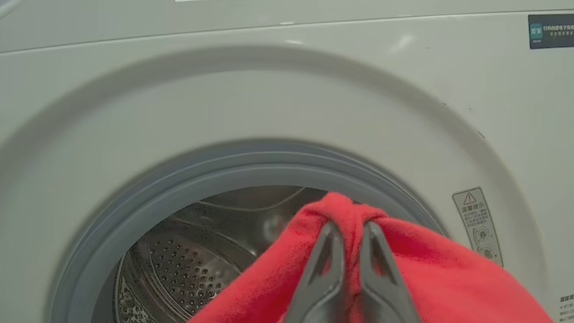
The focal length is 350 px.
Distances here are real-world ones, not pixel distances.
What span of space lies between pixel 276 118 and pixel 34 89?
0.143 m

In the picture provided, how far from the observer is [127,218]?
0.829ft

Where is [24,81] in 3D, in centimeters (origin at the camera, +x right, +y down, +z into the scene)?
(-15.4, -4.7, 22.8)

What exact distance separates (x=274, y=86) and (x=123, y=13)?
0.096 m

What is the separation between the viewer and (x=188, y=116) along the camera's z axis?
241mm

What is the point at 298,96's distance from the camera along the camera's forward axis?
239 mm

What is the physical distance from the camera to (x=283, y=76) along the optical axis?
234mm

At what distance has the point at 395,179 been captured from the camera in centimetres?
25.2

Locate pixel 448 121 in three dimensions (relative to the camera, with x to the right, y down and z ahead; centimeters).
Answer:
(11.6, -2.8, 24.0)

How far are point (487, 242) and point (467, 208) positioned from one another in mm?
37

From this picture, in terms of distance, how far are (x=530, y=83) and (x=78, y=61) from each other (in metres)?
0.300

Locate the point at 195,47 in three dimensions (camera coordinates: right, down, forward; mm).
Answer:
(-56, -69, 227)

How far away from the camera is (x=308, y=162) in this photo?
0.245 m

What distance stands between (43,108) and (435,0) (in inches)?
10.06

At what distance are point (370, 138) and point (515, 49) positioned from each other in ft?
0.402

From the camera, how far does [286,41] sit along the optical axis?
0.226 m

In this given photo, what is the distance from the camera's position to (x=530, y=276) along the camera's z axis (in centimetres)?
26.3

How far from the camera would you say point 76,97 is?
0.761 feet
